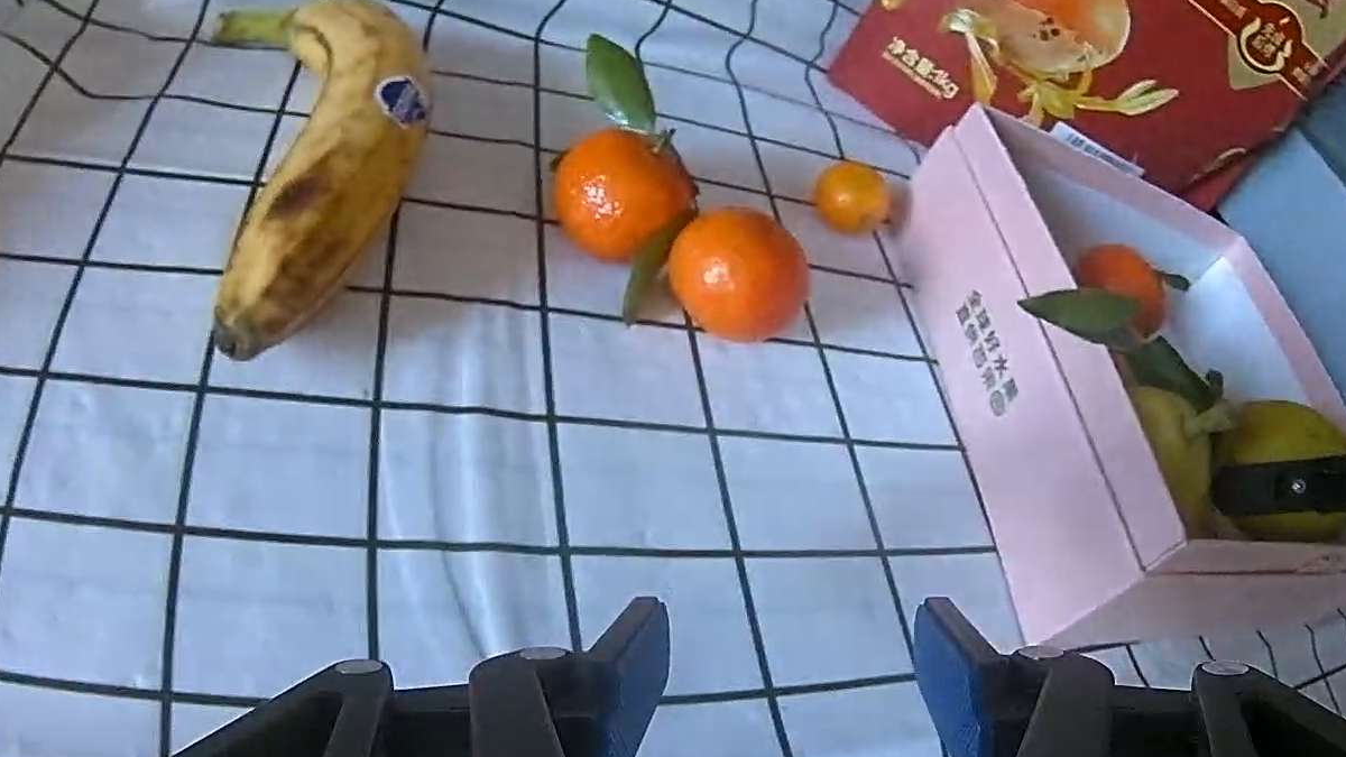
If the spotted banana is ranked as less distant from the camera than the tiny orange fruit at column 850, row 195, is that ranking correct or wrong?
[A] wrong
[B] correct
B
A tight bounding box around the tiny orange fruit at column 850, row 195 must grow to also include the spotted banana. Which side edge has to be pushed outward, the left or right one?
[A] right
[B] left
B
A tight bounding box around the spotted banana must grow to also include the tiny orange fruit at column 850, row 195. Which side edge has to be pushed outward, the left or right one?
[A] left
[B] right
B
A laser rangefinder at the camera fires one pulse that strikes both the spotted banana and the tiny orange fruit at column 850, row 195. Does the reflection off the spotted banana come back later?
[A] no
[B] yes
A
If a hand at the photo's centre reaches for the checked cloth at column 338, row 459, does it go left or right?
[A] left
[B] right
A
